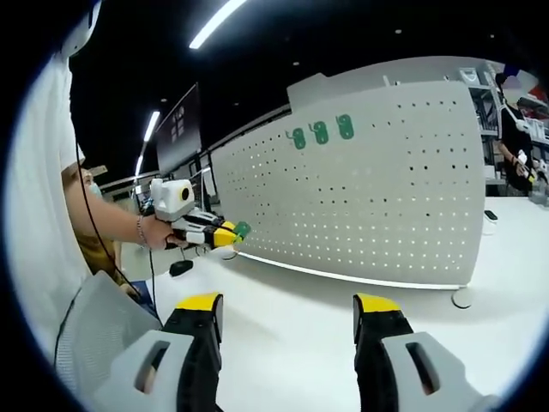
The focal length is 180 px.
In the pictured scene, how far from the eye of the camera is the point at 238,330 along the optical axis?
27.3cm

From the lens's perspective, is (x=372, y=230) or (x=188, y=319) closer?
(x=188, y=319)

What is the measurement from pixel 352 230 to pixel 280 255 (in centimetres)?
23.0

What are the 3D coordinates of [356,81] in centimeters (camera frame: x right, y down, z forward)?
(111.5, -201.6, 214.8)

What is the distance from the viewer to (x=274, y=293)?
378mm

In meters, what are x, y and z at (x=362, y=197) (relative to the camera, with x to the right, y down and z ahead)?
(0.139, -0.024, 0.307)

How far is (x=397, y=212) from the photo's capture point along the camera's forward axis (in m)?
0.270

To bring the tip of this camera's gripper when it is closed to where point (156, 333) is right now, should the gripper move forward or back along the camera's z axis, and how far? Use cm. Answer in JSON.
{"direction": "back", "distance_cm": 7.9}

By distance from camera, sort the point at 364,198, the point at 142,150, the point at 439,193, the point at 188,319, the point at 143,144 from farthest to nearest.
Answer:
the point at 142,150 → the point at 143,144 → the point at 364,198 → the point at 439,193 → the point at 188,319

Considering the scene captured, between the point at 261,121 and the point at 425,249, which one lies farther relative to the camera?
the point at 261,121

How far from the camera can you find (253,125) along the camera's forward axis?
4.044 m

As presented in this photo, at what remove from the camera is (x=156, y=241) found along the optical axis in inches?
11.39

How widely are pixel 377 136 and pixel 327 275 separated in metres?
0.320

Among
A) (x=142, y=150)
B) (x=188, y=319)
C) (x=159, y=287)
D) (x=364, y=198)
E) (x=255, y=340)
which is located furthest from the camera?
(x=142, y=150)

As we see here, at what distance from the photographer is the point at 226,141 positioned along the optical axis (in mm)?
4643

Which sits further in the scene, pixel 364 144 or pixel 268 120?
pixel 268 120

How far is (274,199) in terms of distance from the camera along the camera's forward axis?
1.465 ft

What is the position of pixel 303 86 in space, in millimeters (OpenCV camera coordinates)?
(311, -2131, 2564)

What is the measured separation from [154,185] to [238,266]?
36.6 cm

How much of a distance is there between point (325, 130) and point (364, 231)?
20.3cm

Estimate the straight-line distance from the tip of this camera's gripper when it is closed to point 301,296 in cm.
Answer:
25.7

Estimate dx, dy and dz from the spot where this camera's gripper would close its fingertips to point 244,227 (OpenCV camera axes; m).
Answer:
(-0.079, -0.027, 0.175)

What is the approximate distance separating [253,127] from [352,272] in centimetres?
441.8

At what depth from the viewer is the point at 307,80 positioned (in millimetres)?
2484

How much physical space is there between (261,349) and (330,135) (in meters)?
0.390

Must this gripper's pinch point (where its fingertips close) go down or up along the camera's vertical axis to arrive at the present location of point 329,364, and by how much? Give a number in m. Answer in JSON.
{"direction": "down", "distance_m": 0.156}

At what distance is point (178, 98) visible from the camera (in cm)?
217.6
